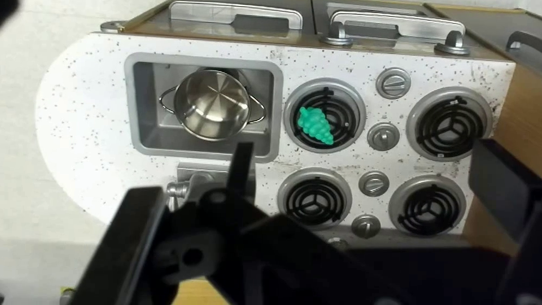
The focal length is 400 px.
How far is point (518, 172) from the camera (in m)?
0.130
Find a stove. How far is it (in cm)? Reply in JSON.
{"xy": [380, 160], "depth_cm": 67.4}
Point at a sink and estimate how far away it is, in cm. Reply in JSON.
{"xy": [144, 100], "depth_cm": 67.6}
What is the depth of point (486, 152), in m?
0.149
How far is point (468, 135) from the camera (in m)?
0.639
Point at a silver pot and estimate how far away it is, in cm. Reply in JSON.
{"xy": [212, 104], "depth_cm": 69.9}
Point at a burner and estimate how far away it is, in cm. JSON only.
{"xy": [347, 116], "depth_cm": 63.2}
